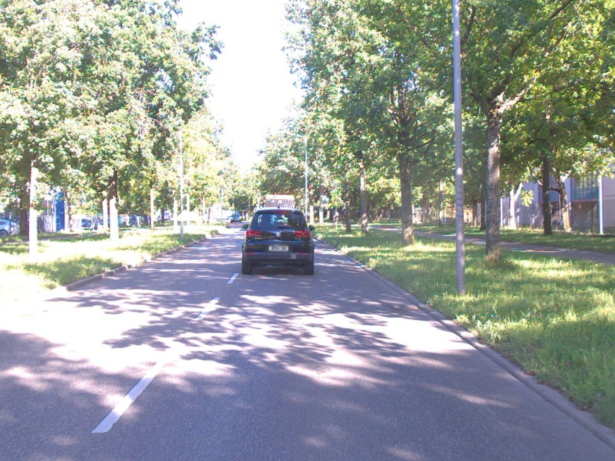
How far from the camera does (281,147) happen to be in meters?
74.9

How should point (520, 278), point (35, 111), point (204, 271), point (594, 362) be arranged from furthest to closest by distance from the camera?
point (35, 111) → point (204, 271) → point (520, 278) → point (594, 362)

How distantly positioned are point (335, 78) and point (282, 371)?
21.9m

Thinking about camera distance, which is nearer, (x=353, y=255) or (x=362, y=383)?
(x=362, y=383)

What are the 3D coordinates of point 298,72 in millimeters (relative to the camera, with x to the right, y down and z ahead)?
(-310, -5462, 28533)

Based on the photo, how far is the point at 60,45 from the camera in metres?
23.6

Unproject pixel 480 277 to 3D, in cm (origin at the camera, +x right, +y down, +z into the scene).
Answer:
(354, 92, 1610)

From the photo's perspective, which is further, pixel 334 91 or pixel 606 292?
pixel 334 91

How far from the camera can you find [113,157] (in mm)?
36645

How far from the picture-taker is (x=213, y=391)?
6967 mm

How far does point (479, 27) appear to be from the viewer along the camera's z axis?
17.2 meters

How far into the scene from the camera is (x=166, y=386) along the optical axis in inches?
281

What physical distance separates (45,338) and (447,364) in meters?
5.40

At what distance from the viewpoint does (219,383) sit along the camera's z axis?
7199 millimetres

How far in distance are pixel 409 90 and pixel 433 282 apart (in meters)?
16.9

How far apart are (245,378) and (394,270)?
1186cm

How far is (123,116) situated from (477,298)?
23.9 meters

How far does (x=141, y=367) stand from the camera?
8.16m

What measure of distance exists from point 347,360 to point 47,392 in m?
3.06

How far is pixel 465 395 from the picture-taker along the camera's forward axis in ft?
22.4

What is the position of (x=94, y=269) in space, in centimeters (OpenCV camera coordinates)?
(-574, 98, 2138)

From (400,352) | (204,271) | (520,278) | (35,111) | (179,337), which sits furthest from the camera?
(35,111)

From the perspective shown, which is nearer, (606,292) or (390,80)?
(606,292)
